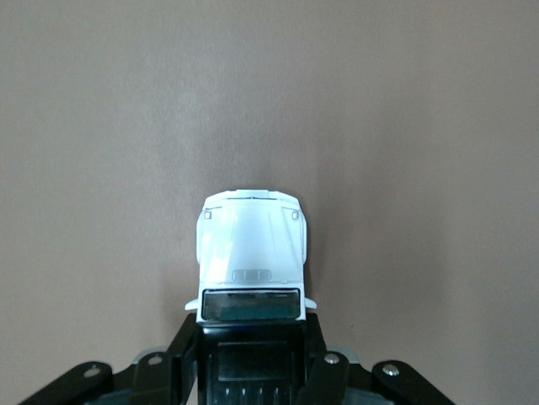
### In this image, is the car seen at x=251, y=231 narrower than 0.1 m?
Yes

